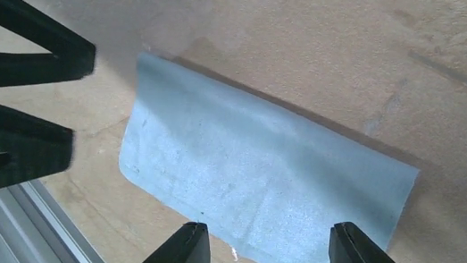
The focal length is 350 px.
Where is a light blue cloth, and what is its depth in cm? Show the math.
Pixel: (243, 165)
Endpoints: (223, 238), (282, 108)
Size in the image = sqrt((282 - 223)**2 + (238 - 108)**2) = 143 px
Real size ~ 6.7 cm
Depth = focal length * real size / size in the image = 350 * 6.7 / 143 = 16.4 cm
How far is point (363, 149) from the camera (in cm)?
13.6
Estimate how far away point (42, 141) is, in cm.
10.3
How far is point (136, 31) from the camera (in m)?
0.19
